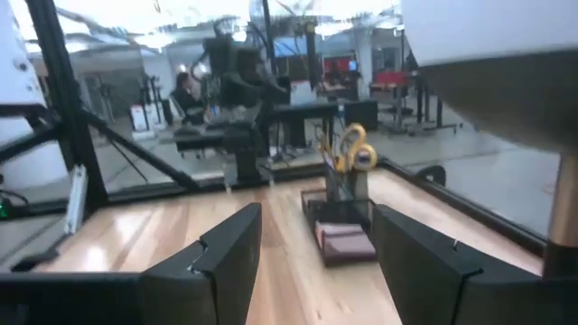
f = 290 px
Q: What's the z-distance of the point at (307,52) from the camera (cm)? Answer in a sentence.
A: Seen from the camera, the point at (307,52) lies at a depth of 157.7 cm.
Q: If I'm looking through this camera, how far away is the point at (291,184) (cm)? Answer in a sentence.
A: The distance between the lens and the point at (291,184) is 73.8 cm.
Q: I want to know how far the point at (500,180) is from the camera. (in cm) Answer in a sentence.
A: The distance from the camera to the point at (500,180) is 284.3 cm.
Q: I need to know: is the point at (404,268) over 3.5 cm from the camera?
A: Yes.
